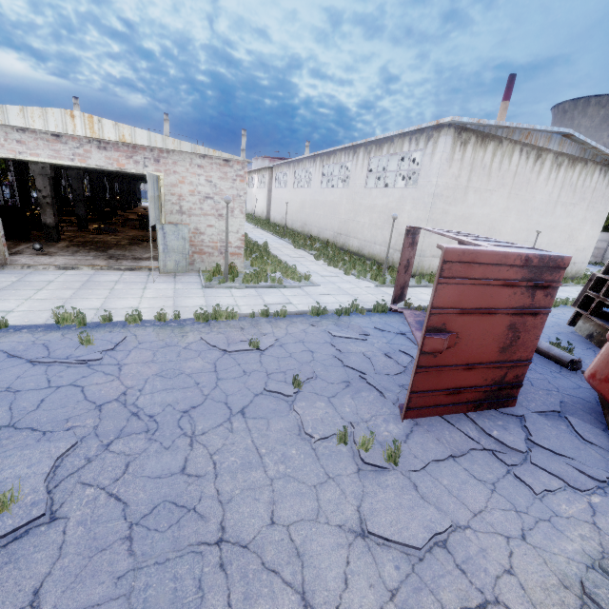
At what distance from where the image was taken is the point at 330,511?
12.3ft

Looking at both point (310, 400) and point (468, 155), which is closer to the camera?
point (310, 400)

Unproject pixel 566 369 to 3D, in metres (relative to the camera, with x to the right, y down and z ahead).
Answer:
(7.08, 1.76, 8.23)

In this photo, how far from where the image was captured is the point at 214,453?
14.4ft

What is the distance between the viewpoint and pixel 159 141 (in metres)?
12.0

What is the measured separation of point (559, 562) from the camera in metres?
3.45

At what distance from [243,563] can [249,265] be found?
14546 millimetres

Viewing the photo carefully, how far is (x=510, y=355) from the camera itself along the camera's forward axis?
5.66 metres

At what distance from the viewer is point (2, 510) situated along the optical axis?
3256 millimetres

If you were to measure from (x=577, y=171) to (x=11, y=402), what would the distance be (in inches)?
1124

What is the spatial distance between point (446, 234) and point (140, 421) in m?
7.57

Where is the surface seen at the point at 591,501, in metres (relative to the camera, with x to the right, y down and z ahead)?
(4.02, 2.77, 4.27)

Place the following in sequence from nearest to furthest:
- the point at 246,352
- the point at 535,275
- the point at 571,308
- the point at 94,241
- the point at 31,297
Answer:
the point at 535,275 → the point at 246,352 → the point at 31,297 → the point at 571,308 → the point at 94,241

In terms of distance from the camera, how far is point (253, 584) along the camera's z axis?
9.71 ft

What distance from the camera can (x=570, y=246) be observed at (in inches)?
864

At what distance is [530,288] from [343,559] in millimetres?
4985

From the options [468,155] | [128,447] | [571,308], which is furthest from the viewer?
[468,155]

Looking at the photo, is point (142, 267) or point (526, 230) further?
point (526, 230)

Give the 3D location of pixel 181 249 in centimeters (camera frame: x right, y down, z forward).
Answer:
(-516, -229, 1275)

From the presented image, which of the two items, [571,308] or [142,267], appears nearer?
[142,267]

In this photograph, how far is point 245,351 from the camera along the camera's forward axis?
736 cm

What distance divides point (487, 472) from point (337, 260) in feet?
50.6

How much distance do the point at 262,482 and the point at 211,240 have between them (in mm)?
12031
